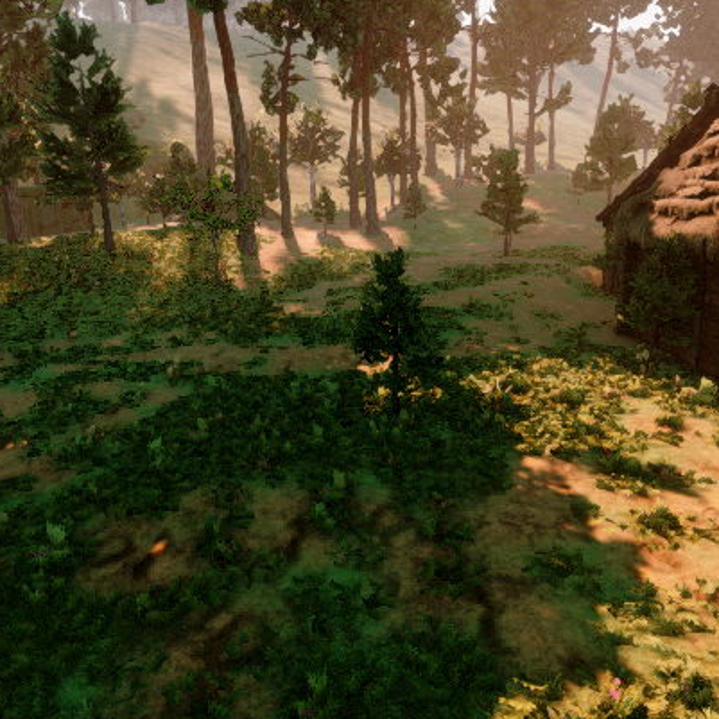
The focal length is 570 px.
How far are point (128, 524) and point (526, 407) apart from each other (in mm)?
8260

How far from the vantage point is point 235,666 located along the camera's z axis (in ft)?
20.9

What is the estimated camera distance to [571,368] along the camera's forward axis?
1549 centimetres

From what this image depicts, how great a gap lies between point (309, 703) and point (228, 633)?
1650 mm

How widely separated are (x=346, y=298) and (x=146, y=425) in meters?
12.9

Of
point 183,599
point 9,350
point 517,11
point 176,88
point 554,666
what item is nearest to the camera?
point 554,666

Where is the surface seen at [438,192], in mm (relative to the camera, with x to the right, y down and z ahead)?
(7715, -16929, 57728)

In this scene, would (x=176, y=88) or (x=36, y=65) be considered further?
(x=176, y=88)

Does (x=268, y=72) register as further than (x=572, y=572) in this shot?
Yes

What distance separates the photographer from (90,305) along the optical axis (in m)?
23.7

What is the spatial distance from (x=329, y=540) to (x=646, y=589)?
406 centimetres

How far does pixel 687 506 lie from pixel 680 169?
12210mm

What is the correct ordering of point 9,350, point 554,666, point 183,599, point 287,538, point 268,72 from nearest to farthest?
point 554,666 → point 183,599 → point 287,538 → point 9,350 → point 268,72

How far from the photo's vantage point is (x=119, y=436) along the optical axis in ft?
40.4

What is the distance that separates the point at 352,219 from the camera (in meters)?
48.1

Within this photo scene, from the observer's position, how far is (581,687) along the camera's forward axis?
5833 millimetres

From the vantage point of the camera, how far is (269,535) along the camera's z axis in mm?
8714

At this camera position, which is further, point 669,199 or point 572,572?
point 669,199

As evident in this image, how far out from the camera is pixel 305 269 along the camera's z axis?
3152 cm

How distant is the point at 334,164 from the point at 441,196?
16.8 metres

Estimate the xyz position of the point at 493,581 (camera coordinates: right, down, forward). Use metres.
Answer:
(1.63, 2.74, 7.42)

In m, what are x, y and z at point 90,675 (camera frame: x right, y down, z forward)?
(-2.98, 3.46, 6.29)

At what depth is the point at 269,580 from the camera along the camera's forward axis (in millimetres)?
7677
